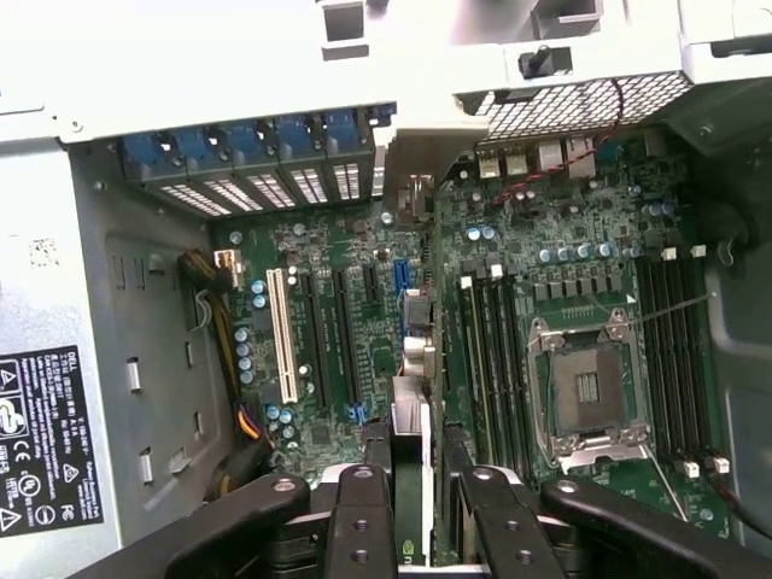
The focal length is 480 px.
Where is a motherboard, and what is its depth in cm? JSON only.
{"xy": [572, 316], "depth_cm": 32.0}
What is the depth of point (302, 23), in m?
0.332
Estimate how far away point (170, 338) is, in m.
0.236
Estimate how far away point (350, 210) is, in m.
0.315
